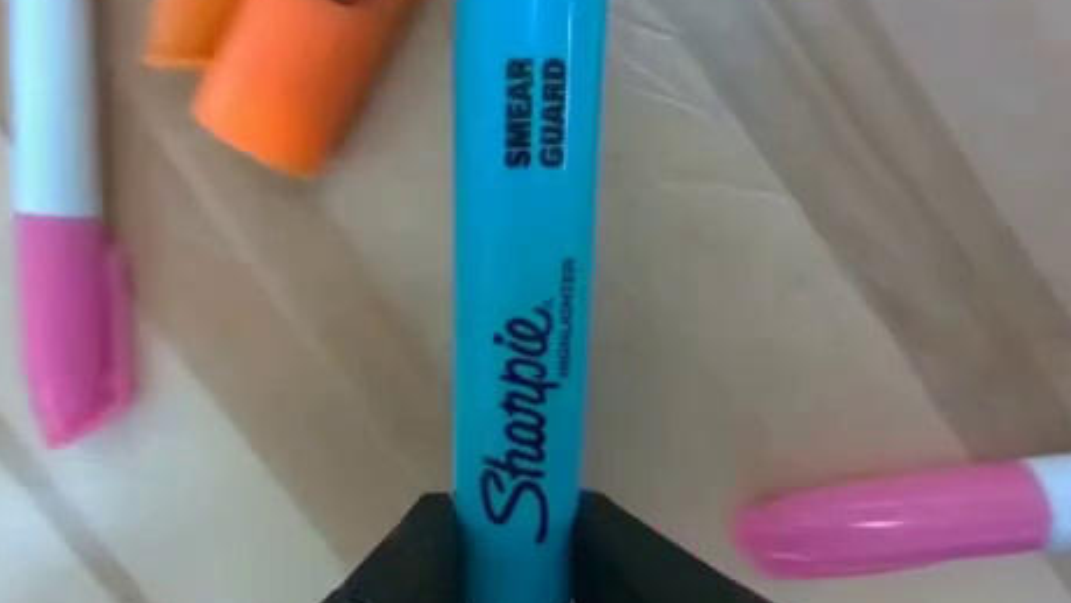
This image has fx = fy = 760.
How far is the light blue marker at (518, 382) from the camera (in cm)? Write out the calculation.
Physical size ≈ 1.6 cm
Edges: (453, 380), (586, 386)
Apparent size = sqrt((586 - 453)^2 + (386 - 380)^2) = 133 px
Depth = focal length * physical size / apparent size = 760 * 1.6 / 133 = 9.1 cm
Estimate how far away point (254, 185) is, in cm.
11.7
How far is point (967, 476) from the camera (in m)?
0.10
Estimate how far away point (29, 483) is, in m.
0.14
